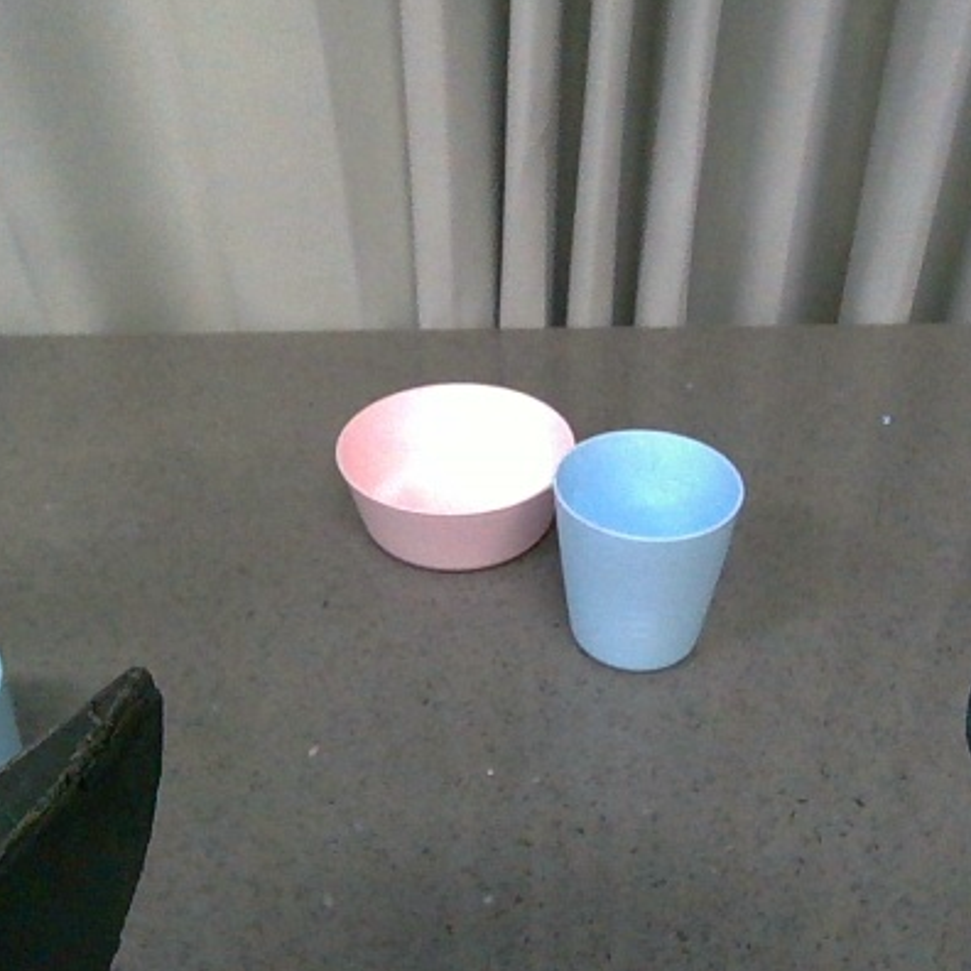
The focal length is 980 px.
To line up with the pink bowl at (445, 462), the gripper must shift left.
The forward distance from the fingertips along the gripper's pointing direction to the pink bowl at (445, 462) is 401 millimetres.
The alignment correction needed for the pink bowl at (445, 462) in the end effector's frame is 29 millimetres to the left and 200 millimetres down.
